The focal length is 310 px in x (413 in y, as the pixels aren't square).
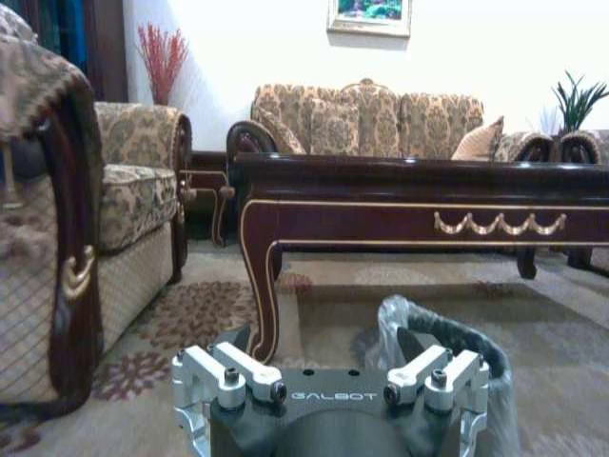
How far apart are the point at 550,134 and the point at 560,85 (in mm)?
361

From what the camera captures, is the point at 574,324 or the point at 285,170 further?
the point at 574,324

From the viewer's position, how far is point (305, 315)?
4.262 ft

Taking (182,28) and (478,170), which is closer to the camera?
(478,170)

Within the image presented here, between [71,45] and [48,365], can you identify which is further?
[71,45]

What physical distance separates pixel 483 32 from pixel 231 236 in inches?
107.32

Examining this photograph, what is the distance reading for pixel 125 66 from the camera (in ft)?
8.70

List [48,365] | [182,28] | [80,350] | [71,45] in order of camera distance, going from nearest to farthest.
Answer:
[48,365] → [80,350] → [71,45] → [182,28]

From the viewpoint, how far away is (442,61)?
9.541 feet

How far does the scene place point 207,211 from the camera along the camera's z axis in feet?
6.87

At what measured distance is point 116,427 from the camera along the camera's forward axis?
2.463 ft

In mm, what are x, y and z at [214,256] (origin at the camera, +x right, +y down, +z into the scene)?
(-592, 126, 1944)

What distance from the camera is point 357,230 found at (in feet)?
3.14

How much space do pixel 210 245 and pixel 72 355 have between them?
1.41 metres

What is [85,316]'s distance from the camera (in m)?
0.80

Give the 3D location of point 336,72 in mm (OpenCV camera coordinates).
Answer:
(262, -1092, 2851)

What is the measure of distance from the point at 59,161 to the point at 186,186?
41.28 inches

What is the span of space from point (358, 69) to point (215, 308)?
2243 millimetres

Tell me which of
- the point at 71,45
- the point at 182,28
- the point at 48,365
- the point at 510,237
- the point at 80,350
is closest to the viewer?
the point at 48,365

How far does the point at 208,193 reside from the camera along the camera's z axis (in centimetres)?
206.4

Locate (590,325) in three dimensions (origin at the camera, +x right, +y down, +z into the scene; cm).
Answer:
(118.5, 30.1, 127.9)

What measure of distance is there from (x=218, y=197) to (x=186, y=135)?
472 millimetres

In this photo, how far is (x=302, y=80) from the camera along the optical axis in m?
2.83
